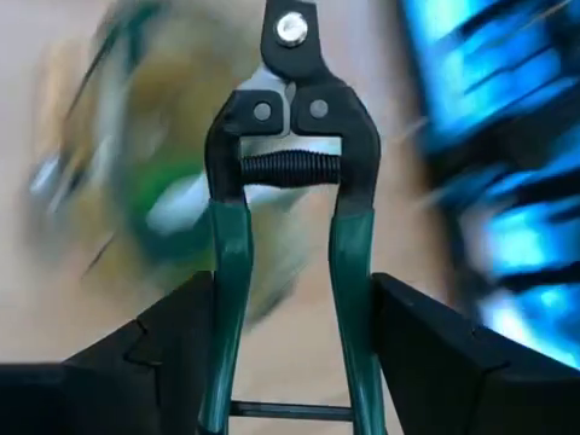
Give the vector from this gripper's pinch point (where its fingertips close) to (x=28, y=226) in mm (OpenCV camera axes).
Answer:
(-182, -14, 145)

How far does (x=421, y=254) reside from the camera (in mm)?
507

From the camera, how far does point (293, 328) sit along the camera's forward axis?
1.236 feet

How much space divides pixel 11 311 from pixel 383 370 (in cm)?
25.4

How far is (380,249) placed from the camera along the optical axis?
18.54 inches

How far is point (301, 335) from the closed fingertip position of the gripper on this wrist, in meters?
0.287

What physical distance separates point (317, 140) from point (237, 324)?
0.050 meters

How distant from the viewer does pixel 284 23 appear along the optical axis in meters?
0.103

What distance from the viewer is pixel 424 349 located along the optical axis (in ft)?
0.249

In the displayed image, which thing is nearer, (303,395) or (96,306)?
(96,306)

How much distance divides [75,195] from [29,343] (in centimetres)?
10.7

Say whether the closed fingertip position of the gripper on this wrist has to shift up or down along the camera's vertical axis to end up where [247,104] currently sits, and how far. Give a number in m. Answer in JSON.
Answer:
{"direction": "up", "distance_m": 0.049}

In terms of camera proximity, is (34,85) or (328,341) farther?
(328,341)

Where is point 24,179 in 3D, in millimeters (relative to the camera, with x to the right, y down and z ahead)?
(-187, -27, 258)

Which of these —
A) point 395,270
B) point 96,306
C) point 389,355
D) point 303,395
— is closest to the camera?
point 389,355

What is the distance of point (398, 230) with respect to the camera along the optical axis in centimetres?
49.3

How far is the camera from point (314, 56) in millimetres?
102

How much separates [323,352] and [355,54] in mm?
367

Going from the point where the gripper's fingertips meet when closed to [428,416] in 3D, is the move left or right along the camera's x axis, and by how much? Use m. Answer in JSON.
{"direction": "right", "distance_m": 0.026}

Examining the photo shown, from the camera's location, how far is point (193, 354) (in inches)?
2.96

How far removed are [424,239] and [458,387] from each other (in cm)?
46.9

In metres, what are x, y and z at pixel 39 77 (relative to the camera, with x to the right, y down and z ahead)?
(-0.187, -0.104, 0.275)

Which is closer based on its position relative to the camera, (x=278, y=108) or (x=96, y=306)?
(x=278, y=108)

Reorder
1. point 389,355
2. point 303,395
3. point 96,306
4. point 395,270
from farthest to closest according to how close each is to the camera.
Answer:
point 395,270, point 303,395, point 96,306, point 389,355

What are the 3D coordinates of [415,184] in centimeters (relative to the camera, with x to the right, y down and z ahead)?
(15.9, -4.2, 51.8)

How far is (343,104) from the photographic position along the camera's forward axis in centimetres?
10.0

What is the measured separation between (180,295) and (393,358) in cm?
4.9
